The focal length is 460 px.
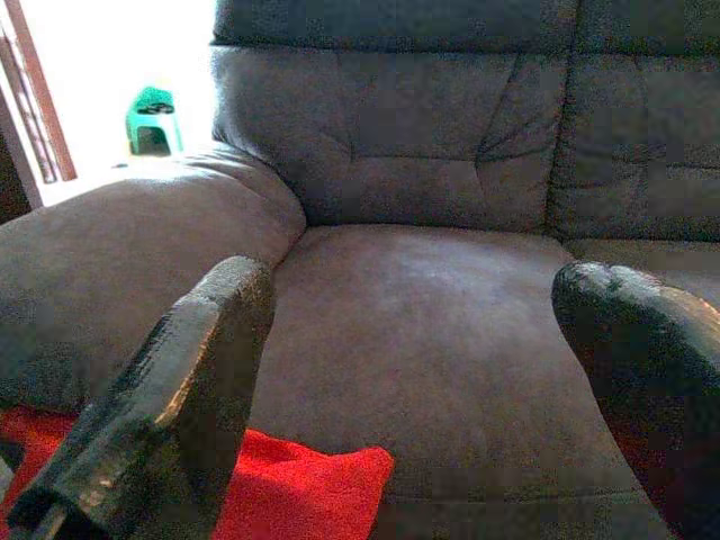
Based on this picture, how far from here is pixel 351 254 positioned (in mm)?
679

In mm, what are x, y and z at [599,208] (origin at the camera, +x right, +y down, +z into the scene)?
(432, -94, 789)

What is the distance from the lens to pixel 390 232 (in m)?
0.768

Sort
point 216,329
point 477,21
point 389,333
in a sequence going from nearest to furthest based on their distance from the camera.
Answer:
point 216,329 < point 389,333 < point 477,21

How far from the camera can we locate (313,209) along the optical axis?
0.823 metres

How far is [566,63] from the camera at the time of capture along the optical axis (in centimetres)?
77.1

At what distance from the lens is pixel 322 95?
2.580 feet

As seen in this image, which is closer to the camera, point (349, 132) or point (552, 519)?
point (552, 519)

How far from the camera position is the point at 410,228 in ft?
2.571

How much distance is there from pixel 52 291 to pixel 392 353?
32.6 centimetres

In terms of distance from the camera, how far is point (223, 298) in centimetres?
7.3

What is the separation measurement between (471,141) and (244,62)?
0.427 m

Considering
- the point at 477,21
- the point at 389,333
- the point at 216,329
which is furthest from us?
the point at 477,21

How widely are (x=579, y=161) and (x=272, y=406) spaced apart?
0.668 metres

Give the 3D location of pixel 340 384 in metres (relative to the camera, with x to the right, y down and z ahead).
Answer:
(-0.015, 0.124, 0.456)

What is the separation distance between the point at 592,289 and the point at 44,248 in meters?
0.493

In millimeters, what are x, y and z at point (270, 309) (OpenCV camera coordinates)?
(-18, 10, 95)

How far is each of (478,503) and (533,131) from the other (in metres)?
0.619

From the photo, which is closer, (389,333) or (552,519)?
(552,519)

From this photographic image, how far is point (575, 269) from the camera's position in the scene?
93mm

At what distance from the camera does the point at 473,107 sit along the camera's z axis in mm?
775

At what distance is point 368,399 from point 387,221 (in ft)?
1.413

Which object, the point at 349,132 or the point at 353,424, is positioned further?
the point at 349,132
